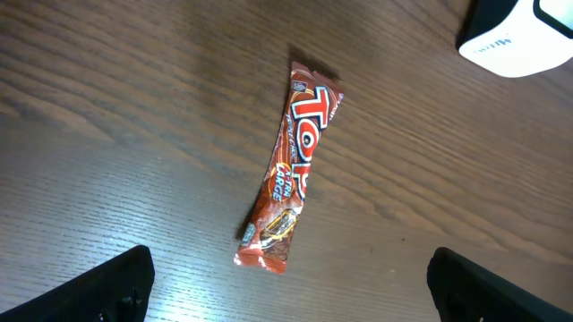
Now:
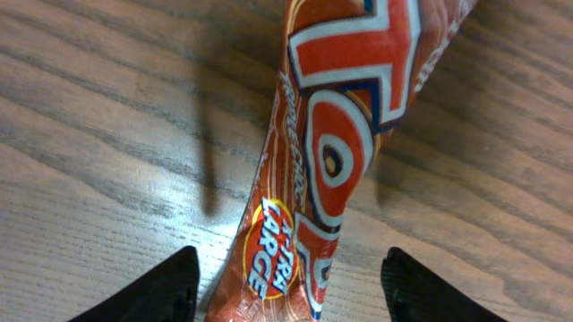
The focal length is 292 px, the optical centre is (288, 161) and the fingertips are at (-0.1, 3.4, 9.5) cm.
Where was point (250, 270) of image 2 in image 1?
[272, 192]
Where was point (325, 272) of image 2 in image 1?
[306, 179]
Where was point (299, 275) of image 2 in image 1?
[294, 188]
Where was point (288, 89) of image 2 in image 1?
[288, 120]
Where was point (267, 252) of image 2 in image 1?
[279, 184]
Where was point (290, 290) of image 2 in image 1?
[291, 195]
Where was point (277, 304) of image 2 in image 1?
[286, 201]
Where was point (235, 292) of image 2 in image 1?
[266, 203]
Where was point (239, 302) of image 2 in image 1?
[269, 206]
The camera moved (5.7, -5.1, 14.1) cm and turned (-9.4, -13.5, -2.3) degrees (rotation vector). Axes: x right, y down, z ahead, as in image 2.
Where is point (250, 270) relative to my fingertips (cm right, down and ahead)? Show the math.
Same point in image 1: (272, 192)
Lens distortion: small
Corrected for the turn = (272, 192) rotated by (9.4, 13.5, 2.3) degrees = (341, 145)
Disparity in y = 145 − 270 = -125 px
Pixels from centre = 145 − 161 = -16 px
Depth = (focal length × move down − pixels from centre × move ahead) ÷ disparity = (292 × (-5.1) − (-16) × 14.1) ÷ (-125) = (-1489.2 − (-225.6)) ÷ (-125) = -1263.6 ÷ (-125) = 10.1 cm
Right of the camera = (x − centre x) × depth ÷ focal length = (250 − 288) × 10.1 ÷ 292 = -1.3 cm
Down from the camera = (y − centre y) × depth ÷ focal length = (270 − 161) × 10.1 ÷ 292 = 3.8 cm
Offset = (right, down, depth) − fingertips = (-1.3, 3.8, 10.1) − (-0.1, 3.4, 9.5) = (-1.2, 0.4, 0.6) cm
Would closing now pinch that exact spot? yes
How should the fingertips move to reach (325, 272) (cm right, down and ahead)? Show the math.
Same point in image 1: (306, 179)
Lens distortion: small
Corrected for the turn = (306, 179) rotated by (9.4, 13.5, 2.3) degrees = (378, 133)
Disparity in y = 133 − 272 = -139 px
Pixels from centre = 133 − 161 = -28 px
Depth = (focal length × move down − pixels from centre × move ahead) ÷ disparity = (292 × (-5.1) − (-28) × 14.1) ÷ (-139) = (-1489.2 − (-394.8)) ÷ (-139) = -1094.4 ÷ (-139) = 7.9 cm
Right of the camera = (x − centre x) × depth ÷ focal length = (325 − 288) × 7.9 ÷ 292 = 1.0 cm
Down from the camera = (y − centre y) × depth ÷ focal length = (272 − 161) × 7.9 ÷ 292 = 3.0 cm
Offset = (right, down, depth) − fingertips = (1.0, 3.0, 7.9) − (-0.1, 3.4, 9.5) = (1.1, -0.4, -1.6) cm
Would closing now pinch that exact spot? maybe
